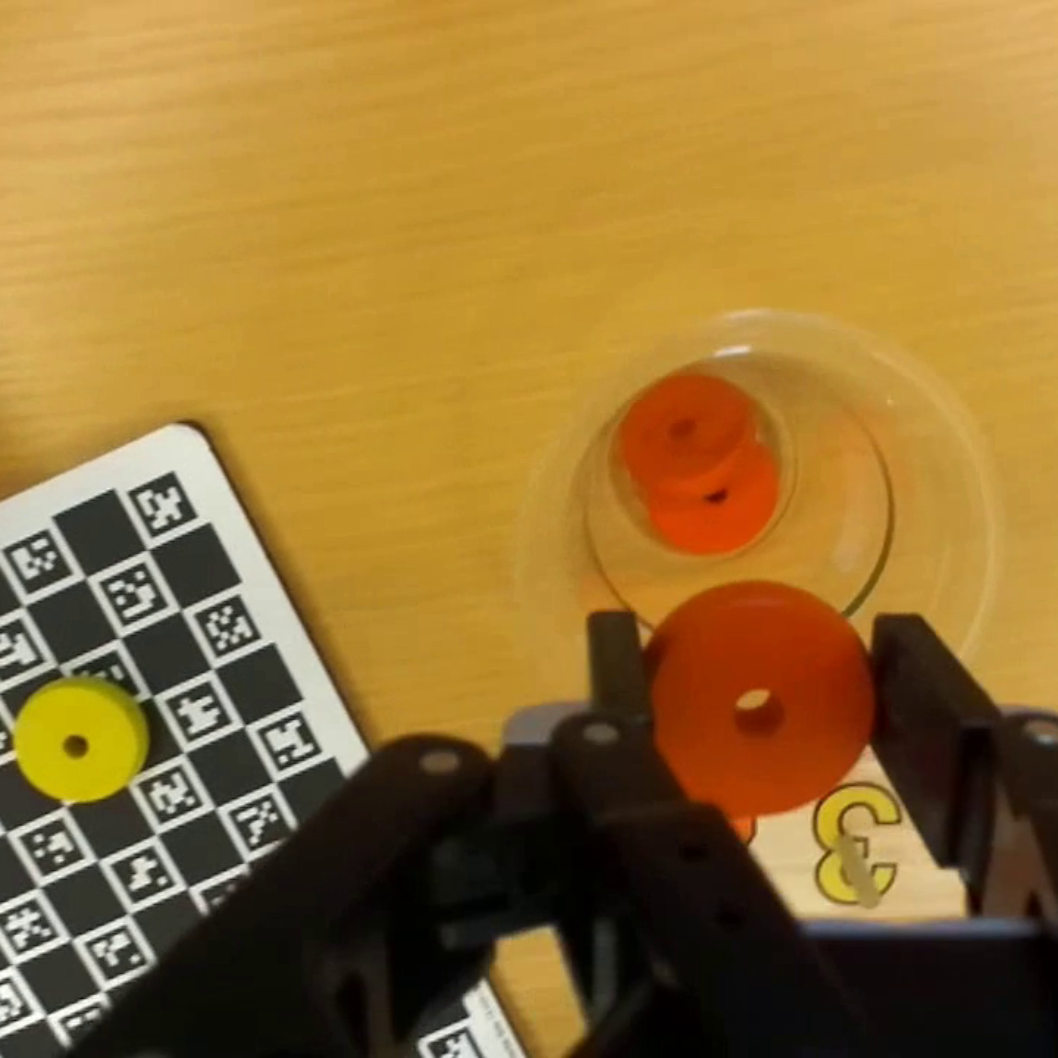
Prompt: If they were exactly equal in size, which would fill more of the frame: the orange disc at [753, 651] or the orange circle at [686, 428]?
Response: The orange disc.

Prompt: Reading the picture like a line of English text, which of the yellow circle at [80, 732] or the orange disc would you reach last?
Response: The orange disc.

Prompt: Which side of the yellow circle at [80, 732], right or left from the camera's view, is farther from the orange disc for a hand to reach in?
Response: Left.

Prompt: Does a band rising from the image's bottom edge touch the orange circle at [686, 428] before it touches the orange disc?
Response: No.

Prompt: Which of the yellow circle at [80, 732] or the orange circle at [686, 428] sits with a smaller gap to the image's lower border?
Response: The yellow circle.

